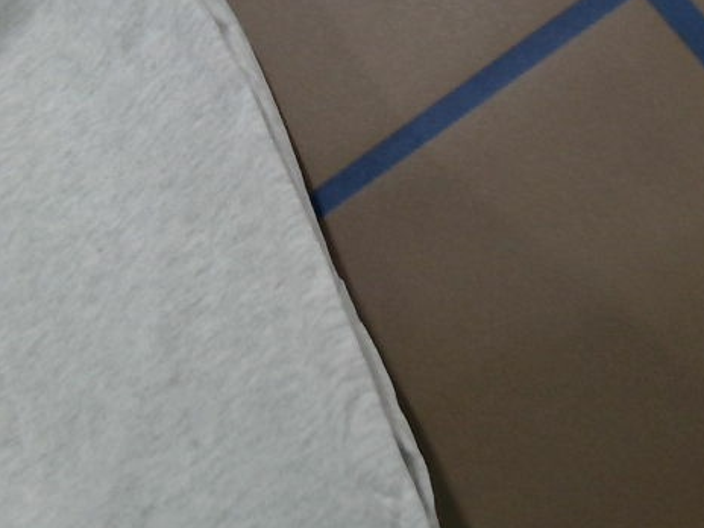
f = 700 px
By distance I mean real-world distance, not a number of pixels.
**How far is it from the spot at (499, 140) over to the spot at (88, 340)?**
Approximately 0.158 m.

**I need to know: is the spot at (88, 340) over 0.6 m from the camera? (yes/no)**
No.

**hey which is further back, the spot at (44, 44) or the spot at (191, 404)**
The spot at (44, 44).

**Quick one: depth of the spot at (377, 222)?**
Approximately 0.233 m.

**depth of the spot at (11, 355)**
Approximately 0.265 m.

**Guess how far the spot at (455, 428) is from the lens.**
Approximately 0.216 m.

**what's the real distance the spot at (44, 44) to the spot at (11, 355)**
Approximately 0.122 m.

